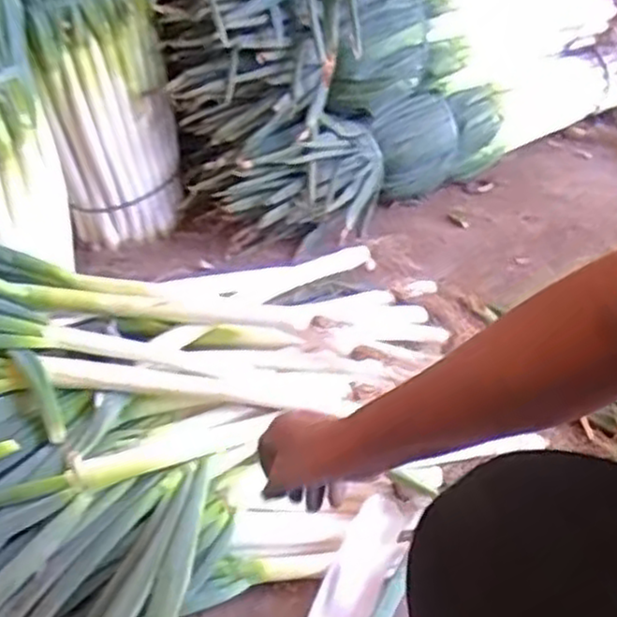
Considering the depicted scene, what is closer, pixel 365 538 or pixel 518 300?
pixel 365 538

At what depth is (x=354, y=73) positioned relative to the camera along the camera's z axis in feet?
3.824

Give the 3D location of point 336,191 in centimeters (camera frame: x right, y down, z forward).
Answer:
(4.5, -18.9, 121.3)

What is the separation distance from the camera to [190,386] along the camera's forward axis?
30.81 inches

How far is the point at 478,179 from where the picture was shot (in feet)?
4.450

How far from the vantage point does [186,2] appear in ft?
3.598

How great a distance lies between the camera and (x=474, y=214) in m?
1.291

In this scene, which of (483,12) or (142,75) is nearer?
(142,75)

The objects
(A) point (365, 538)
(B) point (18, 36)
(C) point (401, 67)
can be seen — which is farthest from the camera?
(C) point (401, 67)

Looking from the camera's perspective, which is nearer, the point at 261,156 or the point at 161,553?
the point at 161,553

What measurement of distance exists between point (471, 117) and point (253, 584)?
0.862 m

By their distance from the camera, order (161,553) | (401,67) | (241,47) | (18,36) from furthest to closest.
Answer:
(401,67)
(241,47)
(18,36)
(161,553)

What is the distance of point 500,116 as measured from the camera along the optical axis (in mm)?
1299

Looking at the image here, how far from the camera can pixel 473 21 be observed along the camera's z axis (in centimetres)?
126.0

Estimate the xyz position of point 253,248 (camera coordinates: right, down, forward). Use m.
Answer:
(-0.093, -0.101, 1.254)

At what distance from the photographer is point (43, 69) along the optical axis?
1.045 metres

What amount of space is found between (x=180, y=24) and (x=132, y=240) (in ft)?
1.209

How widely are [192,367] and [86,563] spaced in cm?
22.2

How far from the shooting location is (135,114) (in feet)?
3.751

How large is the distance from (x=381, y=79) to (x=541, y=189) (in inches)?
14.25

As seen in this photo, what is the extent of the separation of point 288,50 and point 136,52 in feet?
0.757

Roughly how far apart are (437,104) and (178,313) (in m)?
0.653

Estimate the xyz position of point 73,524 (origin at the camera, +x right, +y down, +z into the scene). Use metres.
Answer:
(-0.223, 0.205, 0.701)
